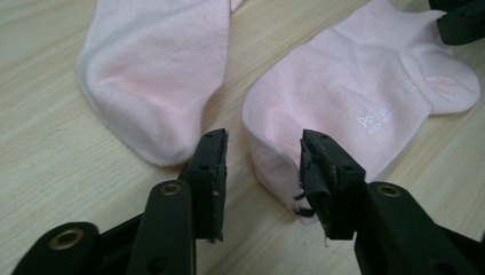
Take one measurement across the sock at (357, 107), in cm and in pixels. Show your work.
Actual size: about 8.7 cm
Edges: (314, 38), (391, 160)
Size in the image = sqrt((391 - 314)^2 + (160 - 38)^2) = 144 px
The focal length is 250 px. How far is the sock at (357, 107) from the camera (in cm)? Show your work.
Distance = focal length * actual size / size in the image = 250 * 8.7 / 144 = 15.1 cm
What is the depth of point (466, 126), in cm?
15.7
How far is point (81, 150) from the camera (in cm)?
11.6
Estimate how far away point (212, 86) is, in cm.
13.3
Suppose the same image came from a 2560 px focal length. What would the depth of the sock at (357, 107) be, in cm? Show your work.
Distance = focal length * actual size / size in the image = 2560 * 8.7 / 144 = 154.7 cm
